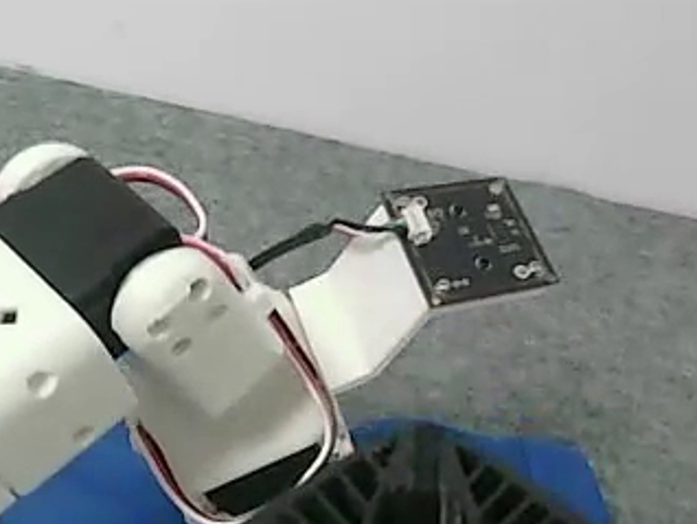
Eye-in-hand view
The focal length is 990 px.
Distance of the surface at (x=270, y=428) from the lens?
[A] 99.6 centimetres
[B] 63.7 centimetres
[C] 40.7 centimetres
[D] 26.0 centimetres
D
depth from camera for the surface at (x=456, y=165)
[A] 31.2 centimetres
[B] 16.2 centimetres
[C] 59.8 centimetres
C
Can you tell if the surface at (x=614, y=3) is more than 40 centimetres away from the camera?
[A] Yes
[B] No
A
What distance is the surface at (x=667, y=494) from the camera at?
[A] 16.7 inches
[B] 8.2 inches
A
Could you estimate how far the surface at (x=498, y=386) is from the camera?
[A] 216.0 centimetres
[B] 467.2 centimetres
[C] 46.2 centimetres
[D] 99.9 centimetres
C
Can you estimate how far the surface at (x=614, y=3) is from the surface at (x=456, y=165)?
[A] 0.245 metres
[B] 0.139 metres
B
